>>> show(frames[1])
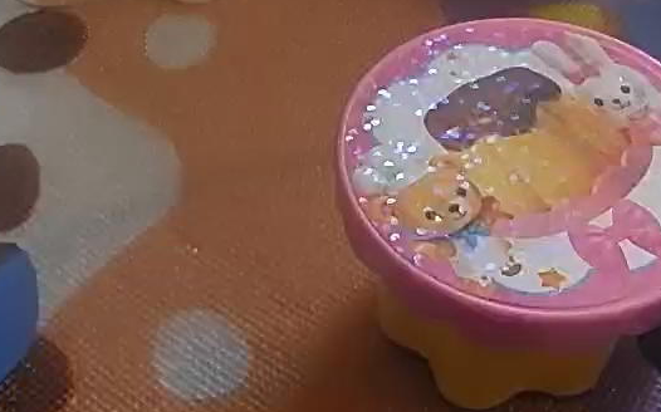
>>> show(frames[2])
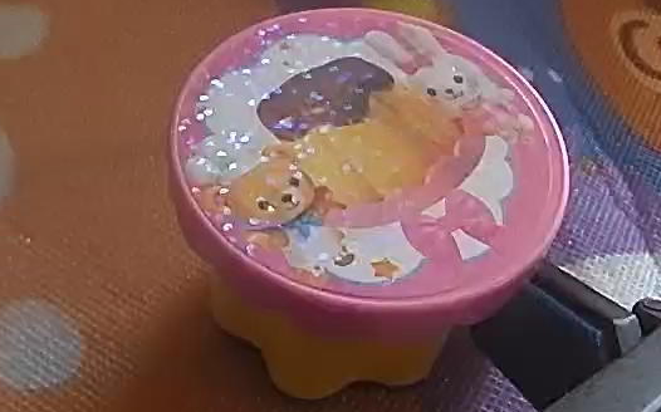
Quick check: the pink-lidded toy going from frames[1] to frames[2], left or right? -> Left.
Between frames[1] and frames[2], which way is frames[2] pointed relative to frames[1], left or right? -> Right.
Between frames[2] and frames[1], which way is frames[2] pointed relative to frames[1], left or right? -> Right.
